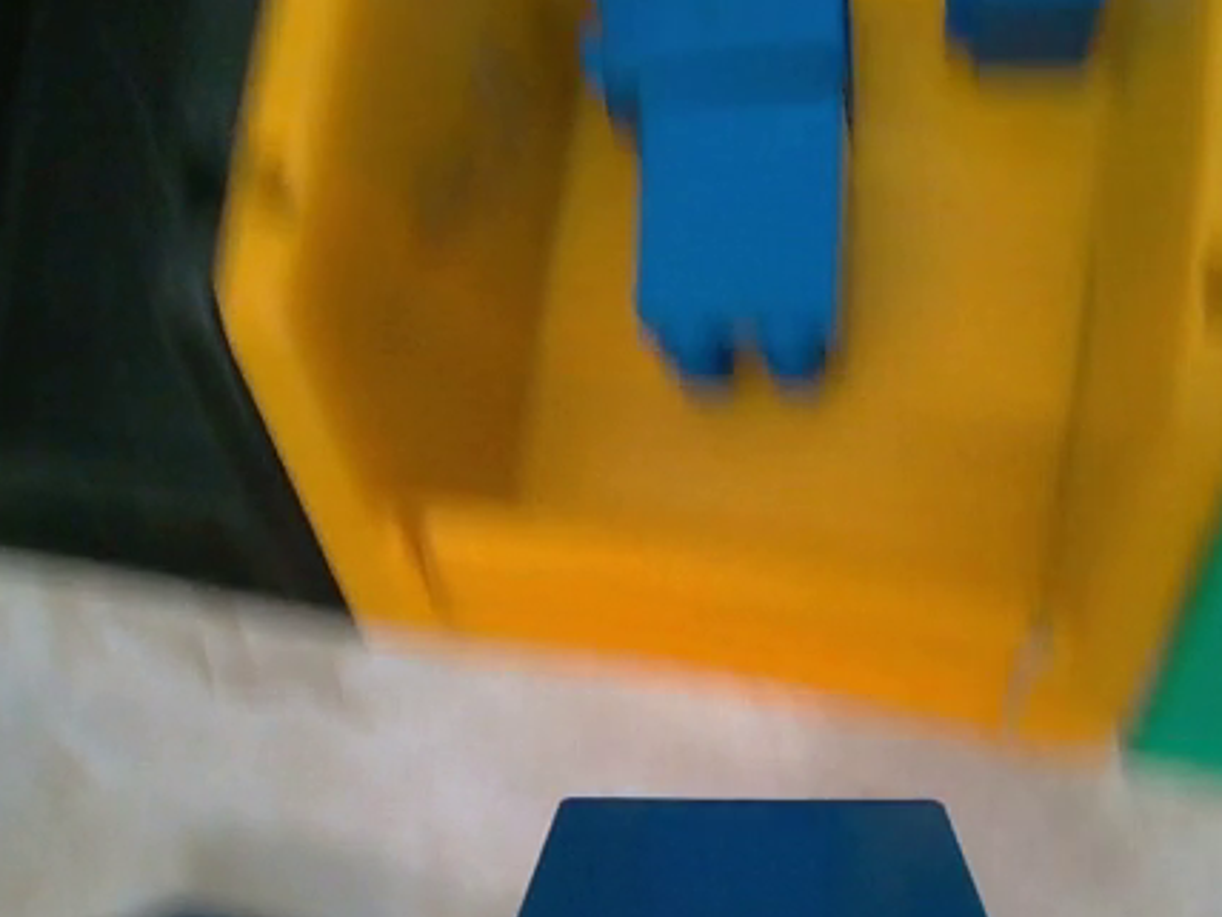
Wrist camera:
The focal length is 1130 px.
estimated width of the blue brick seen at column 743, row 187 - 3.1 cm
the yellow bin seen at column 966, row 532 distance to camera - 19.6 cm
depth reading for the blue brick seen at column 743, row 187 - 17.2 cm
